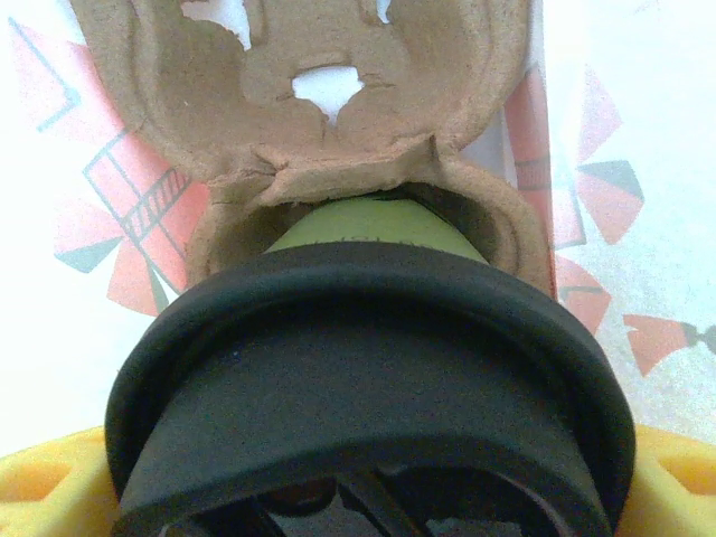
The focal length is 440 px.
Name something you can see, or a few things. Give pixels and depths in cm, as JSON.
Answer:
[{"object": "takeout coffee", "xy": [369, 358], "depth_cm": 5.3}]

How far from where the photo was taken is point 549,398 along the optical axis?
0.06 m

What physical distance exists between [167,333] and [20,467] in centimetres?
3.2

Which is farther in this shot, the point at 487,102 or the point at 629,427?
the point at 487,102

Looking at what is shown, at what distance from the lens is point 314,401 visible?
0.05 m

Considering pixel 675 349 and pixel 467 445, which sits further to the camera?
pixel 675 349

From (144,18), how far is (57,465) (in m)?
0.11

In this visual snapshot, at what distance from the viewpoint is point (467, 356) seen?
5.6 cm

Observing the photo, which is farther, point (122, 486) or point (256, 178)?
point (256, 178)

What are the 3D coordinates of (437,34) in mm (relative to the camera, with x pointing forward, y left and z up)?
(131, -26, 71)

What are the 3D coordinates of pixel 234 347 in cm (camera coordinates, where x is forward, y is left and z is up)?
(6.1, 1.6, -1.1)

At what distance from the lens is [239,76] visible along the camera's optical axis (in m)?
0.14

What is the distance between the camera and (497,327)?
6.1 centimetres

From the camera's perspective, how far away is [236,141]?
0.453 ft

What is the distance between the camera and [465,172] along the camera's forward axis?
0.12 metres

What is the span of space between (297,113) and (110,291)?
111 millimetres

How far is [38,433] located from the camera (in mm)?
223

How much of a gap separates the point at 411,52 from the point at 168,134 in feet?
0.26
